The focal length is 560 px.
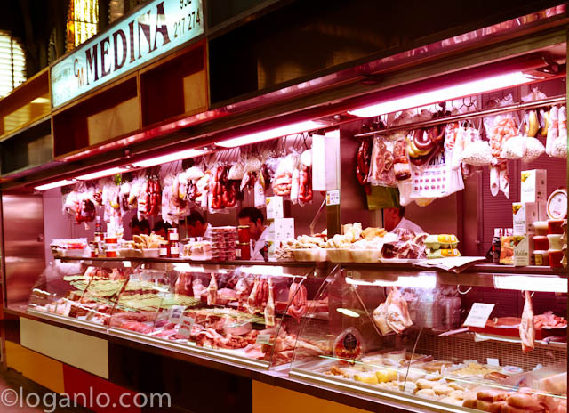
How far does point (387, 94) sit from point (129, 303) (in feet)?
10.4

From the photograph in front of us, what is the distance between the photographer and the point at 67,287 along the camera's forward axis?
625 centimetres

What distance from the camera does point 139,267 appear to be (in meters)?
5.18

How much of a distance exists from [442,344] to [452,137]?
1.22 meters

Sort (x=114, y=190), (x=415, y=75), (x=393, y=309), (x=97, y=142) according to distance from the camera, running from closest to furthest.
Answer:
(x=415, y=75) < (x=393, y=309) < (x=97, y=142) < (x=114, y=190)

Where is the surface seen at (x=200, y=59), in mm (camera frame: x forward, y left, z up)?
(4266, 636, 1114)

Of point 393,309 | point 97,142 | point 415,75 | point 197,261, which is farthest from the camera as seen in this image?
point 97,142

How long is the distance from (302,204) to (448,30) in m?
2.06

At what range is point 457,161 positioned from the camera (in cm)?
339

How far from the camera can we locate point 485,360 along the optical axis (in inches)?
116

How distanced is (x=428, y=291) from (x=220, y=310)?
176cm

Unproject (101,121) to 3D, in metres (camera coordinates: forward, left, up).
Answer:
(5.59, 1.81, 0.84)

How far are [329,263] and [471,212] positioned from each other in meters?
2.52

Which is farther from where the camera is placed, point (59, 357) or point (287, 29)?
point (59, 357)

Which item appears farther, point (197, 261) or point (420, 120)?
point (197, 261)

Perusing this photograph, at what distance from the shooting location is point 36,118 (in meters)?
6.47

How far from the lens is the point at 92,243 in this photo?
20.4 feet

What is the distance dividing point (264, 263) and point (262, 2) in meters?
1.70

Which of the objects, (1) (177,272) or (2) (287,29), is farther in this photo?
(1) (177,272)

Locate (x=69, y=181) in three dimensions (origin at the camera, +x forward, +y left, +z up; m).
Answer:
(6.91, 2.63, 0.31)

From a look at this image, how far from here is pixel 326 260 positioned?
350 cm

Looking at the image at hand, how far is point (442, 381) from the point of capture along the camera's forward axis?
9.01 feet

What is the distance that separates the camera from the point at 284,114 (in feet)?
11.4
